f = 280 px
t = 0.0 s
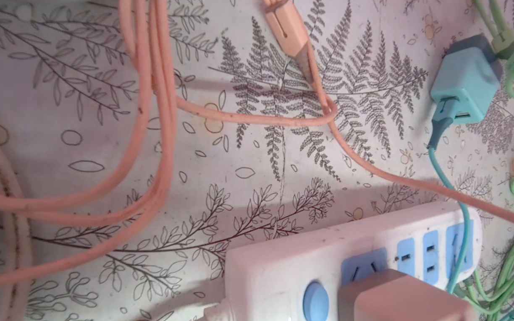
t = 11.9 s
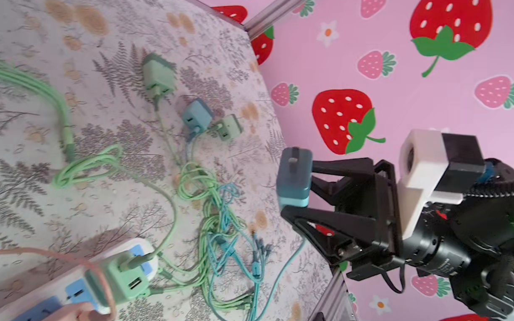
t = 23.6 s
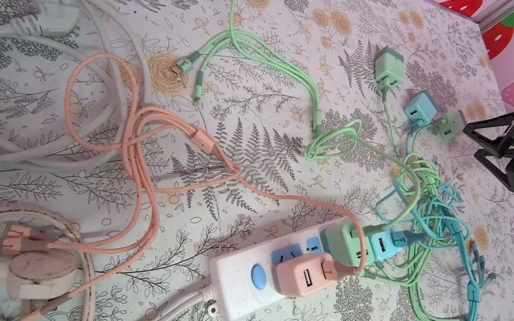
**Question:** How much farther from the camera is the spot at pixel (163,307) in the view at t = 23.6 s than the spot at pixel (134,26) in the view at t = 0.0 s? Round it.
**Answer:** 13cm

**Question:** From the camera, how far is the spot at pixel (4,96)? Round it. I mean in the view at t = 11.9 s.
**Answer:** 32cm

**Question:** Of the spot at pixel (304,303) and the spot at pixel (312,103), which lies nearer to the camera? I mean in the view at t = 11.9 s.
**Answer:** the spot at pixel (304,303)

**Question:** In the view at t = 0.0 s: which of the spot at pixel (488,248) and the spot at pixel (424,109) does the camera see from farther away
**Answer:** the spot at pixel (488,248)

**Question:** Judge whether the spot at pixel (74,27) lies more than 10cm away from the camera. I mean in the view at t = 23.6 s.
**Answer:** yes

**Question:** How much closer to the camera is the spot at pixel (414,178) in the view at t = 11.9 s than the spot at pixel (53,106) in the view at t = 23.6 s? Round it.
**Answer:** 8cm

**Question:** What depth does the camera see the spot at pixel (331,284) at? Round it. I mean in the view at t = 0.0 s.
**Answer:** 13cm

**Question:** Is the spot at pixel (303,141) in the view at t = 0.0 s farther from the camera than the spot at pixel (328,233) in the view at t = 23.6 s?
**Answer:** no

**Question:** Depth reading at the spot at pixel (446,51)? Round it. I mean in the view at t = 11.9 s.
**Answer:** 64cm

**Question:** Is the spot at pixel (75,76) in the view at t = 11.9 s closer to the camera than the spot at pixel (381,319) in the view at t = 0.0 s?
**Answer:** no

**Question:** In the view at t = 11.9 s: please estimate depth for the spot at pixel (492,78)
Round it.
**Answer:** 59cm

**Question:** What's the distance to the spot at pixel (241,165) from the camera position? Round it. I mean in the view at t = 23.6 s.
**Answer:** 31cm

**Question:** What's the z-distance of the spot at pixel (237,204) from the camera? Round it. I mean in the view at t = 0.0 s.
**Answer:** 15cm

